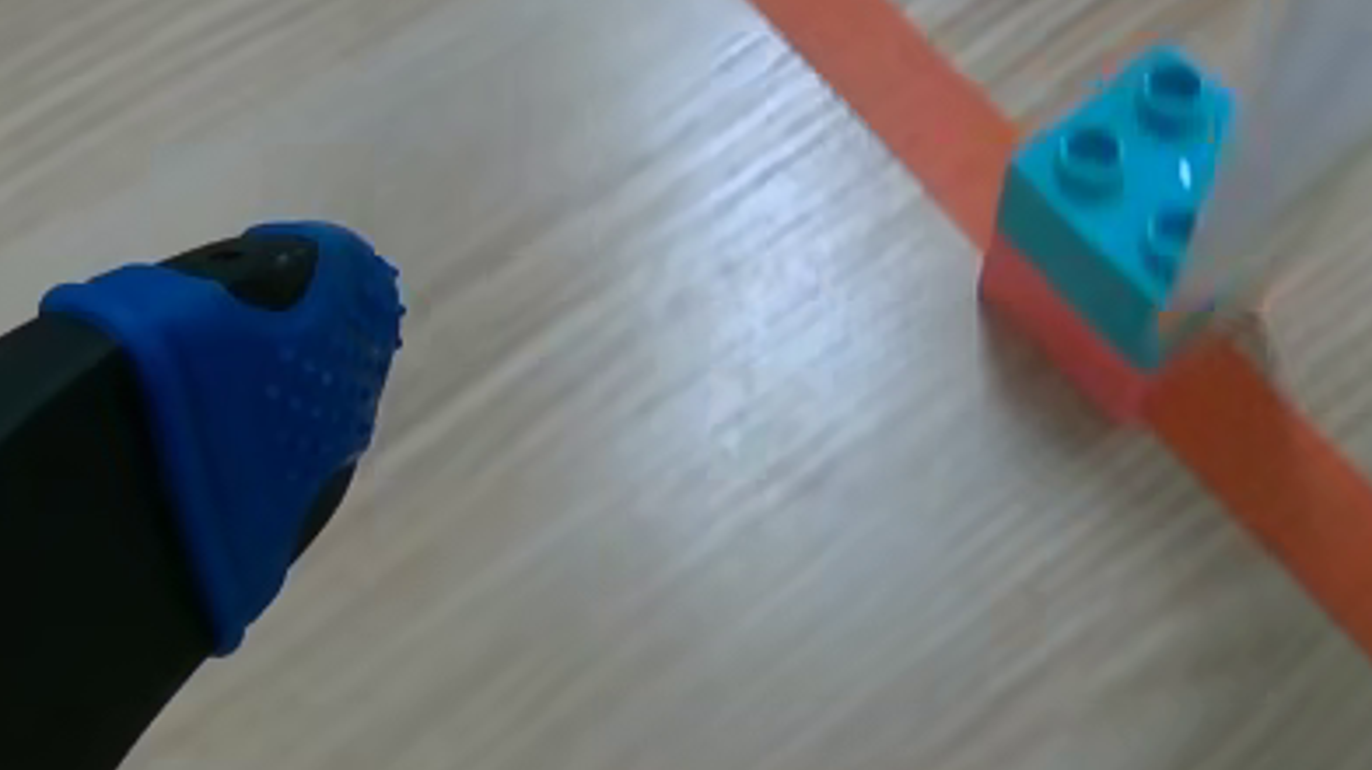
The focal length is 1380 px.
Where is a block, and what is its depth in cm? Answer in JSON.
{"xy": [1118, 201], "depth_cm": 18.6}
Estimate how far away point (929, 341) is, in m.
0.22
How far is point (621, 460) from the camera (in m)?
0.21
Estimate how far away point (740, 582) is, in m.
0.20
